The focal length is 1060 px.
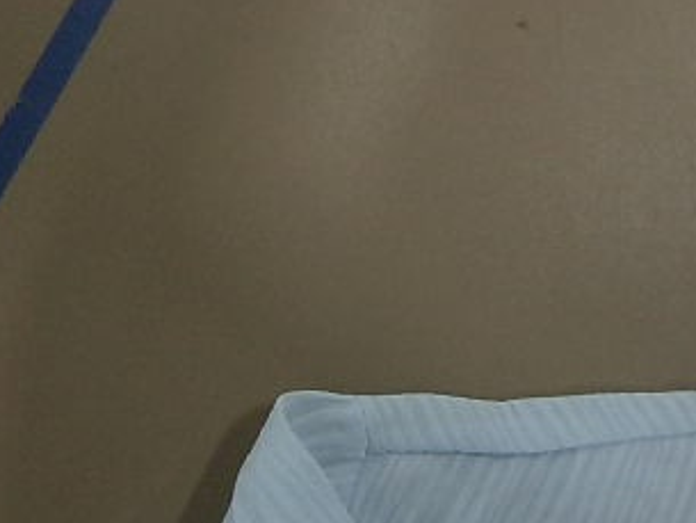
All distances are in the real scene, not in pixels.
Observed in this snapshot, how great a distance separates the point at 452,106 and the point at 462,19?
29 millimetres

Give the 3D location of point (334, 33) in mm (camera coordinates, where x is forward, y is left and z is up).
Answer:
(317, 4, 69)

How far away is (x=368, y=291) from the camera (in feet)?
0.998

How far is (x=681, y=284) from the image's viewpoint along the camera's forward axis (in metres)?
0.328

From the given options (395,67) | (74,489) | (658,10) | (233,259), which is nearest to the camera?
(74,489)

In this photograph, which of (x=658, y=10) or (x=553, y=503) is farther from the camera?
(x=658, y=10)

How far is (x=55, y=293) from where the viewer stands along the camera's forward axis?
28.3cm

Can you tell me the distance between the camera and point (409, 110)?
318mm

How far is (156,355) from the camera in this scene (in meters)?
0.286

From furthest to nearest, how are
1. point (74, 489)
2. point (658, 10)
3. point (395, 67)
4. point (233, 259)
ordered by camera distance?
point (658, 10), point (395, 67), point (233, 259), point (74, 489)

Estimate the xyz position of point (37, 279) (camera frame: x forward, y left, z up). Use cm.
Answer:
(28.3, 8.2, -0.5)

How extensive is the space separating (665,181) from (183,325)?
0.157 metres

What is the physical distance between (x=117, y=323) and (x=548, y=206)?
5.21 inches

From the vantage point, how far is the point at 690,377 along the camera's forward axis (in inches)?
12.70

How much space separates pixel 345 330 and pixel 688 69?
14.5 centimetres

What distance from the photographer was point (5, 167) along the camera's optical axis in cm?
28.6

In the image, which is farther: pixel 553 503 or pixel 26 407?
pixel 553 503

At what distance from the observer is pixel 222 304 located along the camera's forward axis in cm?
29.4

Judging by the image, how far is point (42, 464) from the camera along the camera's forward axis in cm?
27.5

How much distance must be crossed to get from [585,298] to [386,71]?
3.56 inches

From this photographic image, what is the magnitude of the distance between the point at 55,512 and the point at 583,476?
14.5 cm

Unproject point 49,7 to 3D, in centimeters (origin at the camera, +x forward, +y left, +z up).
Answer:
(29.8, 8.5, 7.2)

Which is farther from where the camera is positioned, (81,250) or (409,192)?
(409,192)
